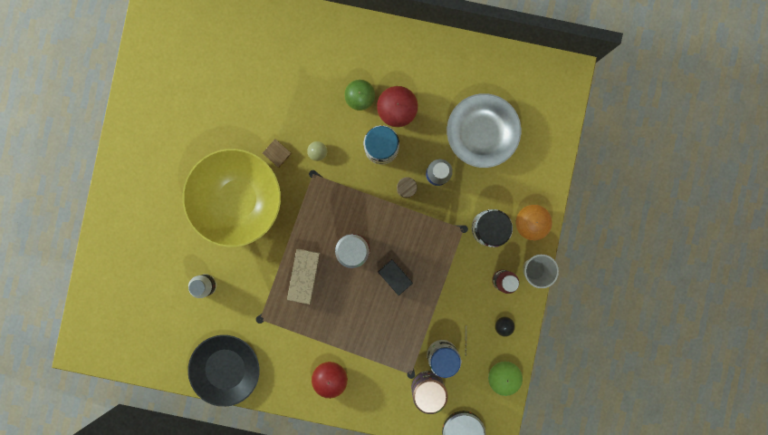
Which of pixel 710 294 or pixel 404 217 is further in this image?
pixel 710 294

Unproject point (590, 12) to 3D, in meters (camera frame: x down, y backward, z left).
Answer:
(-0.560, -2.736, -0.562)

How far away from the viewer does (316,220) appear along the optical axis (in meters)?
1.71

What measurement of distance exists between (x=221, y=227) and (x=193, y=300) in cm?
15.8

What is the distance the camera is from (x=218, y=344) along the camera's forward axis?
200.4 cm

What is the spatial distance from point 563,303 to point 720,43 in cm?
82.8

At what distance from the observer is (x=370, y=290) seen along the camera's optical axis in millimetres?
1704

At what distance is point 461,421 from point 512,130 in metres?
0.59

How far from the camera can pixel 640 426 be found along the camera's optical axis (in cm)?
272.5

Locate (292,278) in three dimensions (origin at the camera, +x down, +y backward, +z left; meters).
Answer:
(0.102, -1.674, 0.152)

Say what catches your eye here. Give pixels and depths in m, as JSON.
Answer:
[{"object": "plate", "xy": [223, 371], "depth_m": 2.010}, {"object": "can", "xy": [352, 250], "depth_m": 1.570}]

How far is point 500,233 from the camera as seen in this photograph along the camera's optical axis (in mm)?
1918

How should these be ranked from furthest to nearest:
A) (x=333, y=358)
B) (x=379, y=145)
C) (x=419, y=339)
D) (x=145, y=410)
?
(x=145, y=410), (x=333, y=358), (x=379, y=145), (x=419, y=339)

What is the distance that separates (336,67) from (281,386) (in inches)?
25.63

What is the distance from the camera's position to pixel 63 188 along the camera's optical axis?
2730 mm

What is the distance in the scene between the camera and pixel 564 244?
2.73 m

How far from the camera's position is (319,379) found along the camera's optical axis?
1.95 m

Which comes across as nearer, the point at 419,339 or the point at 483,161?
the point at 419,339
